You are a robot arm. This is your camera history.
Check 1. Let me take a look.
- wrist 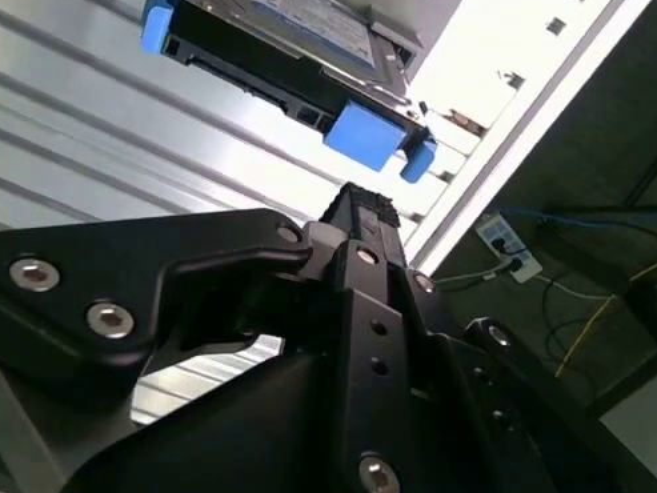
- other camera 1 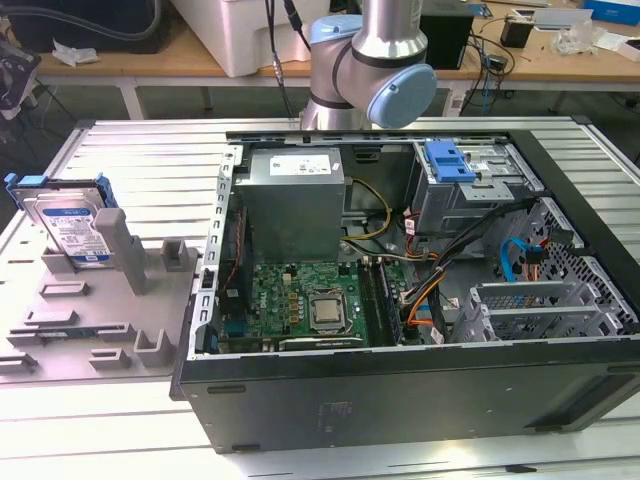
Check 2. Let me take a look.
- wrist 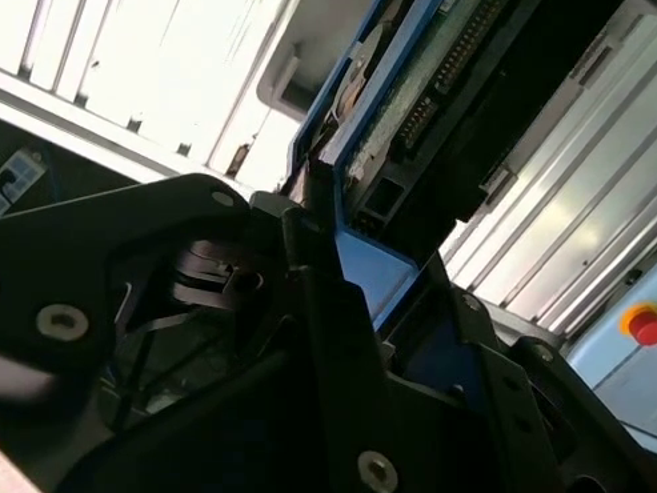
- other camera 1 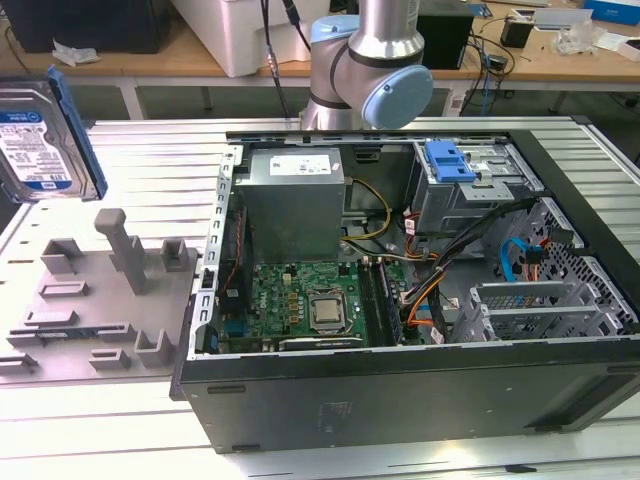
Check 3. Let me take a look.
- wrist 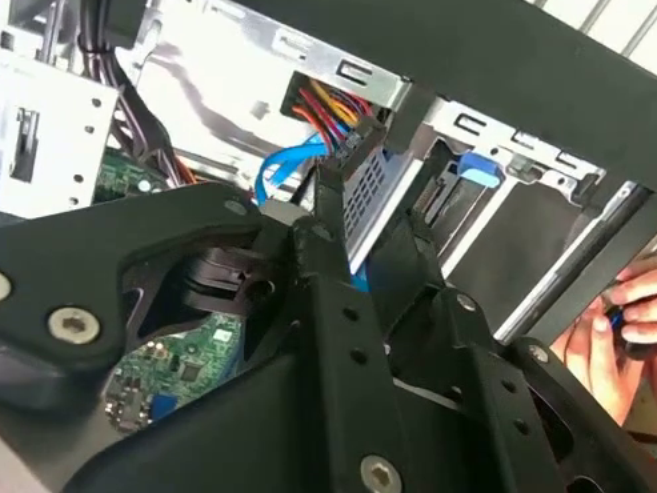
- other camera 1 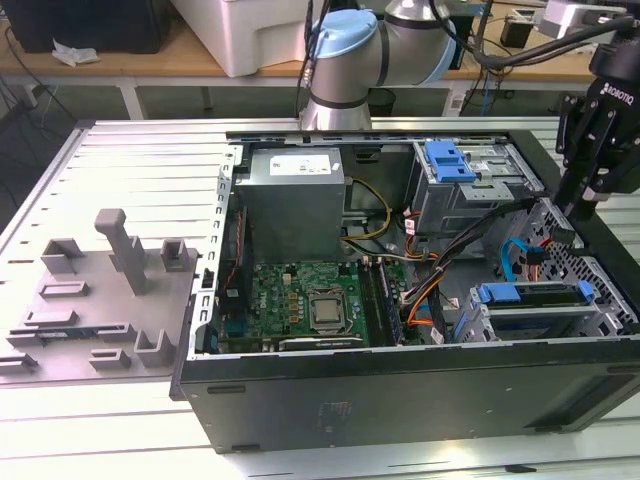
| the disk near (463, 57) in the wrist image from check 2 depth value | 11.8 cm |
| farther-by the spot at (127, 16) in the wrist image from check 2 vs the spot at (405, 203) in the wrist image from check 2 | 22.3 cm |
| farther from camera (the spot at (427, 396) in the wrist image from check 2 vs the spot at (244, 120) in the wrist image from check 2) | The spot at (244, 120) in the wrist image from check 2 |
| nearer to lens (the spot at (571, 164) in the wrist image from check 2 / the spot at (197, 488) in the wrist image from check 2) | The spot at (197, 488) in the wrist image from check 2 |
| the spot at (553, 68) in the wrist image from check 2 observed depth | 11.3 cm |
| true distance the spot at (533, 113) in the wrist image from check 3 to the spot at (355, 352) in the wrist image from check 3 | 13.6 cm |
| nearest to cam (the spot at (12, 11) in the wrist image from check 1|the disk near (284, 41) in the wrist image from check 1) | The disk near (284, 41) in the wrist image from check 1 |
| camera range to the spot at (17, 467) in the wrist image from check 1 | 7.1 cm |
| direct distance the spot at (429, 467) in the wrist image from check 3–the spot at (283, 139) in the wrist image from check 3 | 31.0 cm |
